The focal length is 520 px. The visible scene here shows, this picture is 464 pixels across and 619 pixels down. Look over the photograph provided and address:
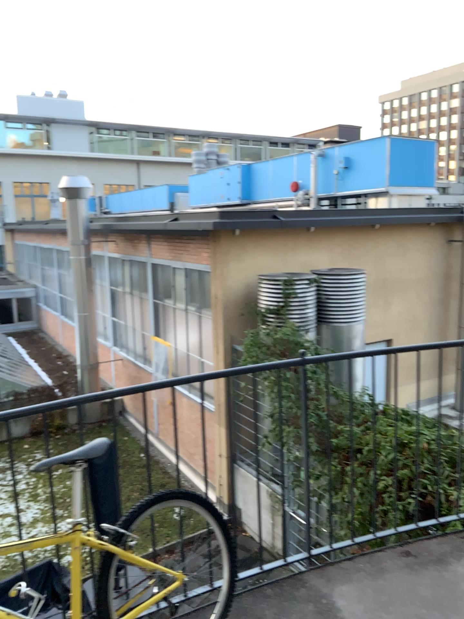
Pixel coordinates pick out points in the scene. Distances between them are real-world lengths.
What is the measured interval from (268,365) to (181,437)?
487 millimetres

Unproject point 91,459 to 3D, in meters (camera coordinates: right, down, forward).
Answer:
(-0.52, 0.58, 1.92)

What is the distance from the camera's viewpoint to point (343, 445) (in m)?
2.52

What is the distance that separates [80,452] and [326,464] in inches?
47.4

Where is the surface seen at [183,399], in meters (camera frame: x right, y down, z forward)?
(-0.20, 0.40, 2.14)

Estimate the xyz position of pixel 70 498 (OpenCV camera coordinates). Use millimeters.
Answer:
(-577, 700, 1854)

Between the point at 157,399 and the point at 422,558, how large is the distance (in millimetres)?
1546

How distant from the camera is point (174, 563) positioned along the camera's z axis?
6.82 ft

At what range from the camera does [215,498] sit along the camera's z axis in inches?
88.7

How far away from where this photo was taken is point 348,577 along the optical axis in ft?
7.80

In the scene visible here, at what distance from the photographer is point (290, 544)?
2465 mm

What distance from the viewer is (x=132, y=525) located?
6.70 feet

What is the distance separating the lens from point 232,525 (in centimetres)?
229

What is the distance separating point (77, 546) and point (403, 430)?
5.43ft

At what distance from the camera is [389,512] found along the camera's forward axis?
265 cm

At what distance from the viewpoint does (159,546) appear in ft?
6.90
